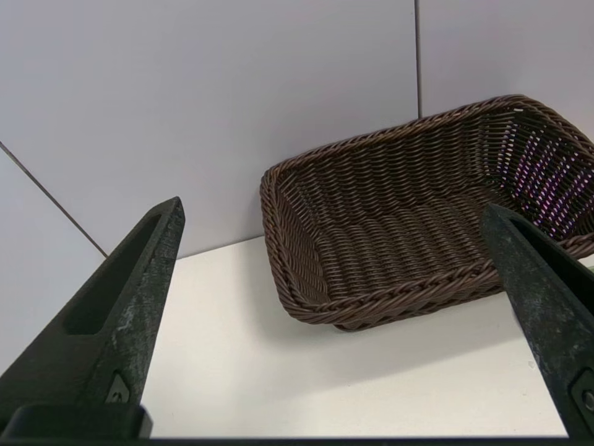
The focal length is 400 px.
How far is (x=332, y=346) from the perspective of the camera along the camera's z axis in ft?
1.27

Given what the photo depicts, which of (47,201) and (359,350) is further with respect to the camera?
(47,201)

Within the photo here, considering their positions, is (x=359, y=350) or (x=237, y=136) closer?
(x=359, y=350)

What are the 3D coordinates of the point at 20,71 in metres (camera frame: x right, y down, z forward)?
(-0.235, -0.128, 0.334)

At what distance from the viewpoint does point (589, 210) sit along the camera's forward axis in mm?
343

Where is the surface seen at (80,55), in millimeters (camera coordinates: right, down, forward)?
(-182, -141, 332)

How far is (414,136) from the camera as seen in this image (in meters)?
0.42

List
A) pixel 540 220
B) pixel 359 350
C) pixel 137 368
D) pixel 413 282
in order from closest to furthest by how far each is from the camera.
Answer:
1. pixel 137 368
2. pixel 413 282
3. pixel 359 350
4. pixel 540 220

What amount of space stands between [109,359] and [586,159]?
39.8 cm

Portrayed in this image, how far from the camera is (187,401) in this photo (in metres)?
0.39

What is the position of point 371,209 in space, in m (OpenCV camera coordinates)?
(0.087, -0.016, 0.468)

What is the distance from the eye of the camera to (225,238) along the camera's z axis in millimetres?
509

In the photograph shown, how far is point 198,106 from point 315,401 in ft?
0.96

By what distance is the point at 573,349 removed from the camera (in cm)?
7.8

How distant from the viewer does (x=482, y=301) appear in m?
0.38

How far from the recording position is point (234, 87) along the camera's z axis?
0.37 meters

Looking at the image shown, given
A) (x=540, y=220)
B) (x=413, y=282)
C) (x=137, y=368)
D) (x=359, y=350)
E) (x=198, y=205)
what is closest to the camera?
(x=137, y=368)

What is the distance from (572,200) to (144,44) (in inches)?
15.88

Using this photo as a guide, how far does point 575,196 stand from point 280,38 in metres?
0.30

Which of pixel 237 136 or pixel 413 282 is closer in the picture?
pixel 413 282

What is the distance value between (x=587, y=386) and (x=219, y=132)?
1.223 feet

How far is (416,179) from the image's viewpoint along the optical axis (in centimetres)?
45.1

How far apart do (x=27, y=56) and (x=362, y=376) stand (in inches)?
15.69
